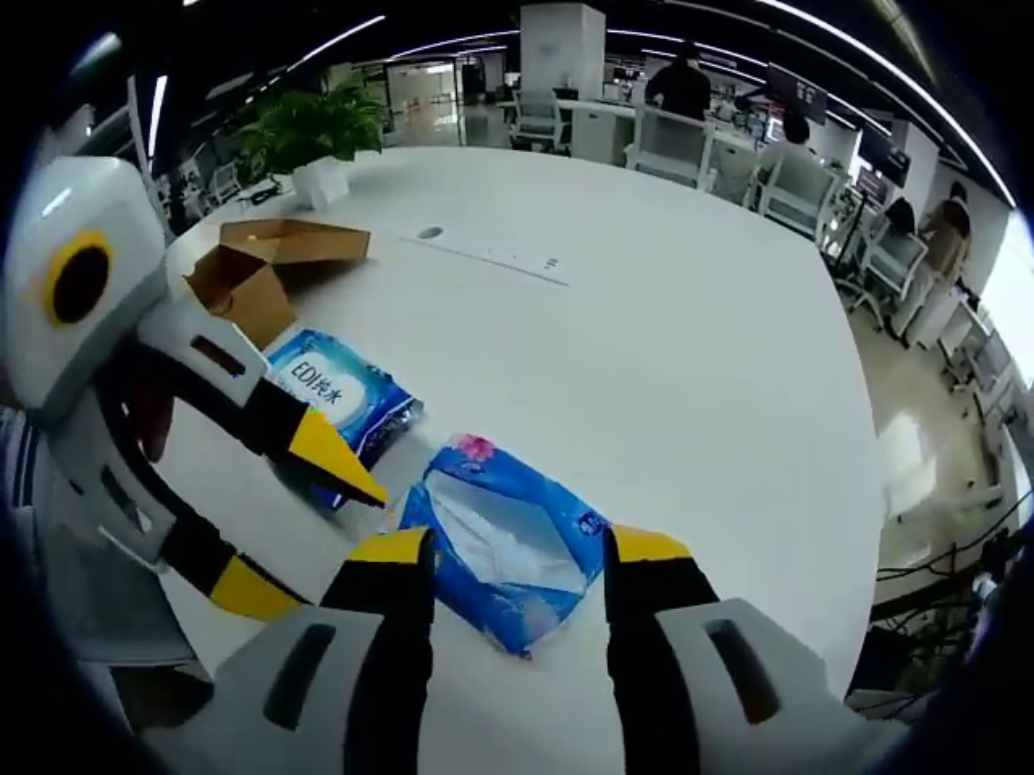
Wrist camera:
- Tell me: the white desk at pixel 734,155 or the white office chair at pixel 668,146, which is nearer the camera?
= white office chair
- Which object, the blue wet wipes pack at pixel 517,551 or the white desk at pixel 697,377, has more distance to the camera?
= white desk
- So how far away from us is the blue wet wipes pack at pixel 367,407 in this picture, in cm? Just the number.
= 23.3
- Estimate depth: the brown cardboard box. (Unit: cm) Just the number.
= 41.1
